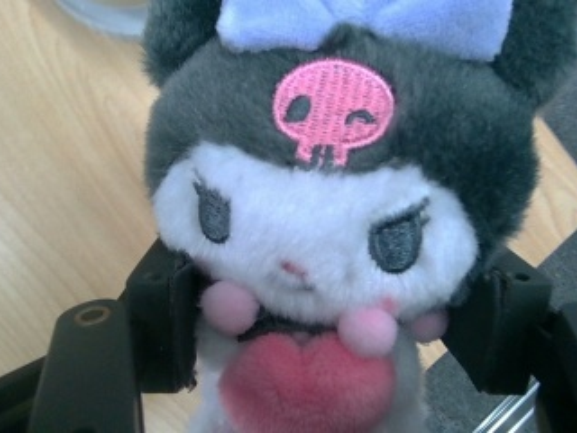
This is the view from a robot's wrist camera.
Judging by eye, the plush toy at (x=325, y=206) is 6.8 centimetres from the camera.
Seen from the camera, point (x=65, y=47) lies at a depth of 28.3 centimetres.
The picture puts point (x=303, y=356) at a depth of 7.1 centimetres.
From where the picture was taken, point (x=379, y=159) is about 6.6 centimetres away.
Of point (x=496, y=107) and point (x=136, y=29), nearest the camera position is point (x=496, y=107).
